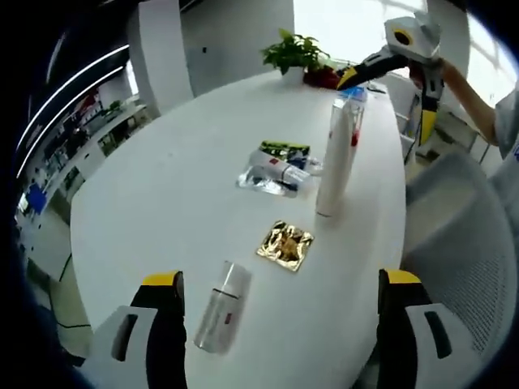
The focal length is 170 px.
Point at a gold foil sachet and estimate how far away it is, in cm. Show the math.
Position in the image: (285, 245)
Endpoints: (266, 235), (306, 255)
Span in pixels = sqrt((306 - 266)^2 + (255 - 235)^2) = 45 px
Real span: about 6.3 cm
Depth = focal length * real span / span in pixels = 170 * 6.3 / 45 = 23.8 cm
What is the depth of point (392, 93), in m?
1.354
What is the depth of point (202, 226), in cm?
26.7
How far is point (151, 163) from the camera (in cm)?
41.5
